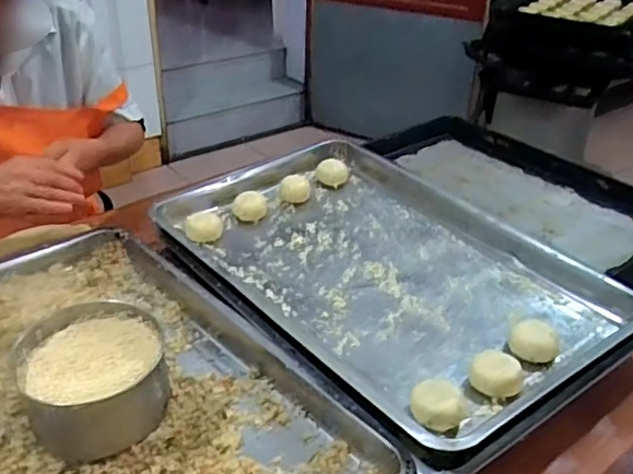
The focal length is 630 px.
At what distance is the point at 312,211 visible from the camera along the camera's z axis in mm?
1018

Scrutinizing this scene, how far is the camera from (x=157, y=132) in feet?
8.673

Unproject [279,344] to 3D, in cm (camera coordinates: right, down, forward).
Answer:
(-4.3, 12.4, 72.6)

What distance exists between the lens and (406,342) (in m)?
0.761

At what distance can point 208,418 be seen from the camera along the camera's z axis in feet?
2.135

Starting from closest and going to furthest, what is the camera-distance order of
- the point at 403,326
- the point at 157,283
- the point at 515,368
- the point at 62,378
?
the point at 62,378 → the point at 515,368 → the point at 403,326 → the point at 157,283

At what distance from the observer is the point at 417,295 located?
0.843 meters

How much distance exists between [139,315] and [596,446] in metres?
0.508

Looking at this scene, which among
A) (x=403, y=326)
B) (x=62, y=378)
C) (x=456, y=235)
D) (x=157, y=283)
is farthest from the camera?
(x=456, y=235)

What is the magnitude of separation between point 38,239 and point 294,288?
39.7cm

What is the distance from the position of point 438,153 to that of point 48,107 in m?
0.956

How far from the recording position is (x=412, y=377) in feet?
2.316

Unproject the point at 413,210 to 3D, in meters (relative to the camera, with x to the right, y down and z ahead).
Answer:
(0.158, -0.043, 1.028)

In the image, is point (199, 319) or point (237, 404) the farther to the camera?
point (199, 319)

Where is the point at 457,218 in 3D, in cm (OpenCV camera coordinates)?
(22.0, -2.8, 99.0)

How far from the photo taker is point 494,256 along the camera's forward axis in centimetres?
91.8

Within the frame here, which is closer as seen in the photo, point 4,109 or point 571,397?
point 571,397

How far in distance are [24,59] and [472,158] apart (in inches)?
39.86

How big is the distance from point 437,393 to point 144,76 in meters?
2.177

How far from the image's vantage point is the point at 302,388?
67.9cm

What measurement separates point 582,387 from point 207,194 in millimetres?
602

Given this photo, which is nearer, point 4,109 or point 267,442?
point 267,442

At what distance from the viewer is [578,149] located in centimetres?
254.9
